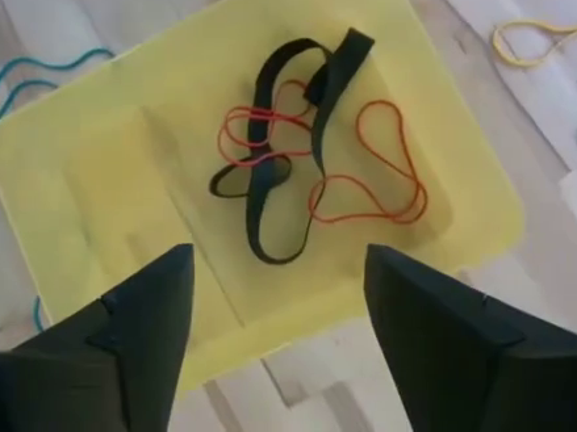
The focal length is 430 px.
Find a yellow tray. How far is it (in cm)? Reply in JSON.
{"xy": [104, 158], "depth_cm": 30.9}
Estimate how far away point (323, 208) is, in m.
0.284
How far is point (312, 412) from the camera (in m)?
0.278
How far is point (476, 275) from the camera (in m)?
0.270
